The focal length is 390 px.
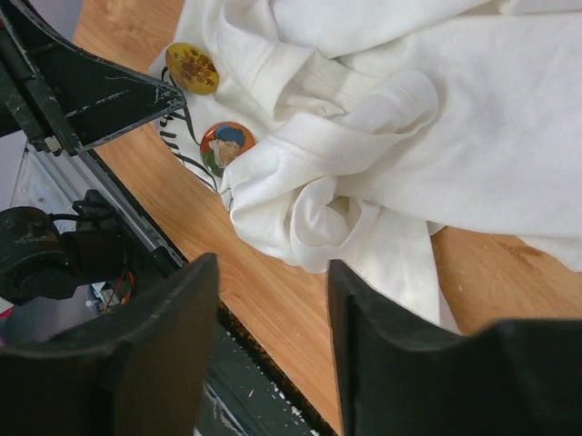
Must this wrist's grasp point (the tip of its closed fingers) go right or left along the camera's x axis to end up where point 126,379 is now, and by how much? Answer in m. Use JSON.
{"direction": "left", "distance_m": 0.020}

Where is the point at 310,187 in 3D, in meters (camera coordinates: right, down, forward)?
(0.011, -0.017, 0.219)

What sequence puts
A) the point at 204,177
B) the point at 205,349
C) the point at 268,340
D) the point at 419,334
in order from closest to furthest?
the point at 419,334 → the point at 205,349 → the point at 204,177 → the point at 268,340

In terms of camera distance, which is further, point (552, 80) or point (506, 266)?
point (506, 266)

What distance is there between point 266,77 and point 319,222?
10.6 centimetres

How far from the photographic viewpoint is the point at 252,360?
36.8cm

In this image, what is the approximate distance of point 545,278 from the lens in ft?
0.769

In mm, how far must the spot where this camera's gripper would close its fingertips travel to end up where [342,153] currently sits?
95

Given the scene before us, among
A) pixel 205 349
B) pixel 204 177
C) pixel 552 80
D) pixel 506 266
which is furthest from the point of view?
pixel 204 177

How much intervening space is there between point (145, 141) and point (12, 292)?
20.5cm

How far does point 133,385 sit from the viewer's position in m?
0.069

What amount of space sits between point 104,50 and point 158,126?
0.277 metres

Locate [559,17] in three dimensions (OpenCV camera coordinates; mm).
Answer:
(141, -105, 203)

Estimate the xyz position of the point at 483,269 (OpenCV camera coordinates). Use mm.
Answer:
(125, 33, 254)

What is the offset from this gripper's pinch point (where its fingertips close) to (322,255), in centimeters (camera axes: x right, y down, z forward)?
(2.6, 0.5, 7.9)

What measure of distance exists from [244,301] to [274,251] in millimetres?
146

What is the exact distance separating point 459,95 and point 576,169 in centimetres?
7.7

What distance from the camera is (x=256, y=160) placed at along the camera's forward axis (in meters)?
0.233

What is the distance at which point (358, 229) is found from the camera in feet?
0.862

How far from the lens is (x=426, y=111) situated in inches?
9.22

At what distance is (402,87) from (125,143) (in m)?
0.363

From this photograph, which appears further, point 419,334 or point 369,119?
point 369,119

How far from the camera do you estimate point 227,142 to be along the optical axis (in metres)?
0.301

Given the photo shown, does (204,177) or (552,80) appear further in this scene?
(204,177)

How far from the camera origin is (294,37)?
266 mm

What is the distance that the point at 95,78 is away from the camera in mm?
240

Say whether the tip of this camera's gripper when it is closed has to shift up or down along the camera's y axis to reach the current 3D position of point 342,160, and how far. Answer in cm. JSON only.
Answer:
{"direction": "up", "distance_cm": 5.0}
